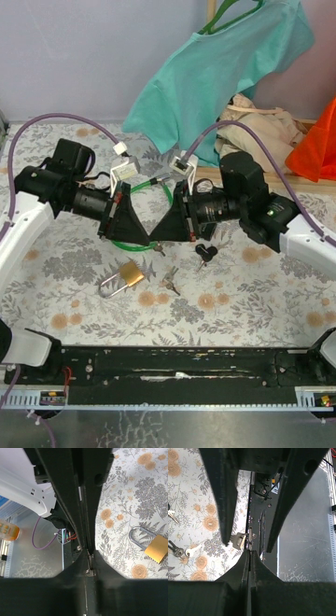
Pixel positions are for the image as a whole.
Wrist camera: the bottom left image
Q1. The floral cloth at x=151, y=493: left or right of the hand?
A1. right

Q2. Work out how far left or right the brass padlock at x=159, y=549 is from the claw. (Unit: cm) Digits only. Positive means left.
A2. -15.9

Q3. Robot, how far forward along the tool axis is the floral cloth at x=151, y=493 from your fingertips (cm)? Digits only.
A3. 28.2

